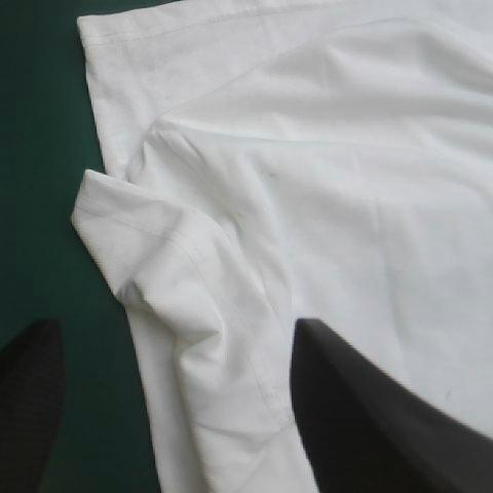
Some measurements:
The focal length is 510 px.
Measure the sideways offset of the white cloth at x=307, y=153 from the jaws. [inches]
3.1 inches to the right
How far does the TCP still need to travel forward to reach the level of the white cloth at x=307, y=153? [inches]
7.9 inches
